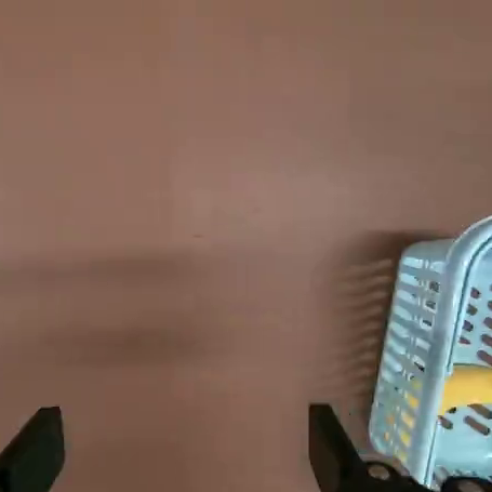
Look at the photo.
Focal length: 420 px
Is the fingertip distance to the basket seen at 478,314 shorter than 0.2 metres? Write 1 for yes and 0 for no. 0
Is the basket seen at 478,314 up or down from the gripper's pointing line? For pointing at the basket seen at 478,314, the required vertical shift in the gripper frame is down.
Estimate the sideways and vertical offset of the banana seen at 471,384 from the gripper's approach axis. Aligning the claw with the banana seen at 471,384 in the tool frame takes 25.7 centimetres to the right and 9.1 centimetres down.
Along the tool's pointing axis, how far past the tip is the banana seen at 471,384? The forward distance from the fingertips along the approach axis to the banana seen at 471,384 is 23.5 centimetres.
